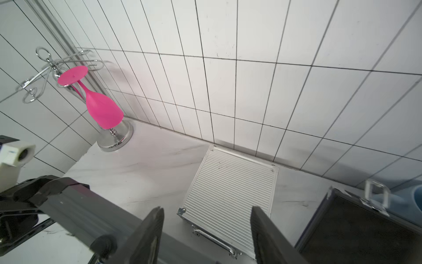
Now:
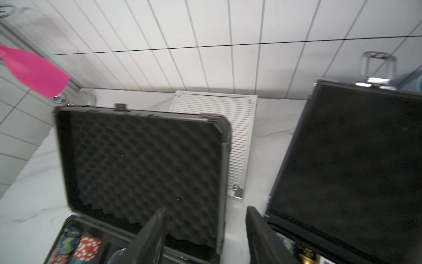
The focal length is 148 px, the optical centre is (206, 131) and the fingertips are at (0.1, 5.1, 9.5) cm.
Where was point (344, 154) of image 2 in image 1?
[352, 248]
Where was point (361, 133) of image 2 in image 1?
[364, 236]
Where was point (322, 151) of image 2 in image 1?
[333, 240]
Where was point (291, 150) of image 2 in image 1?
[308, 232]
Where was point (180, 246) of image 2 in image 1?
out of view
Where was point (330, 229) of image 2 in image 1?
out of view
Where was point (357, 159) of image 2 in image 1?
[362, 255]
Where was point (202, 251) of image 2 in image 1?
out of view
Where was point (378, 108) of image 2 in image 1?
[376, 223]
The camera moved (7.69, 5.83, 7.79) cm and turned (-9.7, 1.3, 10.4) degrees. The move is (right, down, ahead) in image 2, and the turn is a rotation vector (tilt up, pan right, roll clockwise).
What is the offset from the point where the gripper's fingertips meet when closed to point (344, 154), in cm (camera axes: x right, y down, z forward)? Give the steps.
Same point in image 1: (352, 248)
Lens distortion: small, but non-square pixels can throw off triangulation
Estimated depth ~ 17.2 cm
Right of the camera ~ 16.2 cm
Down from the camera ~ 2.5 cm
From the fingertips = (right, down, depth) - fingertips = (16.2, 2.5, 17.2) - (0.1, 5.1, 9.5) = (16.1, -2.6, 7.7) cm
Would the fingertips close on that exact spot? no
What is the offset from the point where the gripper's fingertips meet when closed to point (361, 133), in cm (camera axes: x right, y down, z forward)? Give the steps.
Same point in image 1: (364, 236)
Lens distortion: small, but non-square pixels can throw off triangulation
Estimated depth ~ 15.7 cm
Right of the camera ~ 16.6 cm
Down from the camera ~ 0.2 cm
From the fingertips = (right, down, depth) - fingertips = (16.6, 0.2, 15.7) - (0.1, 5.1, 9.5) = (16.5, -4.9, 6.2) cm
Would the fingertips close on that exact spot? no
